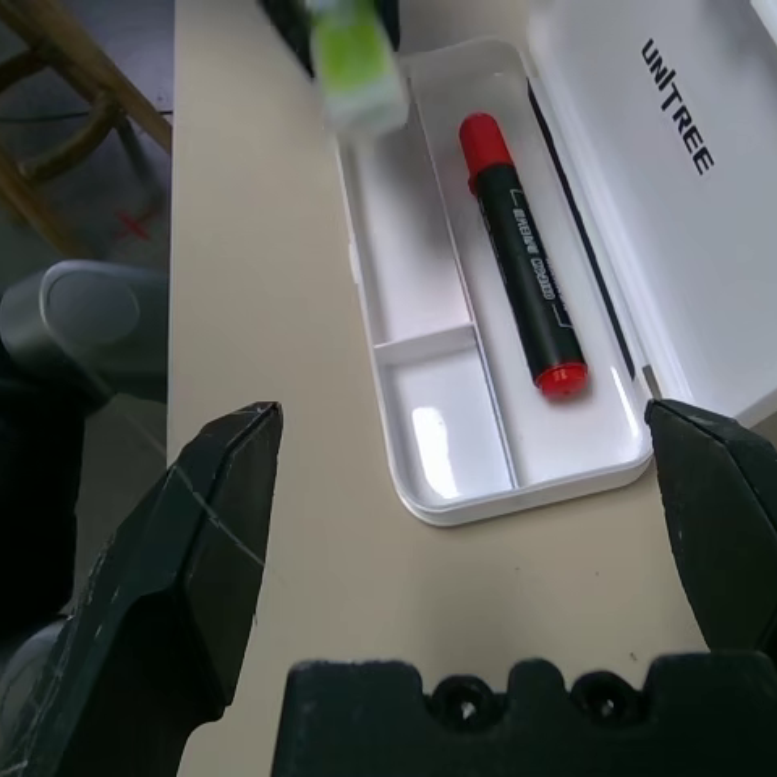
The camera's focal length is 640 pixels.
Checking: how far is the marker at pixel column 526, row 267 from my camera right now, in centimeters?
22.4

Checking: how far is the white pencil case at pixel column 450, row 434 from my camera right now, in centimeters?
21.6

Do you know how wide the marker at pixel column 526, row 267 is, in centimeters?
1.6

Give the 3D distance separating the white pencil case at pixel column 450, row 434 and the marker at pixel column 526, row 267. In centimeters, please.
6.4

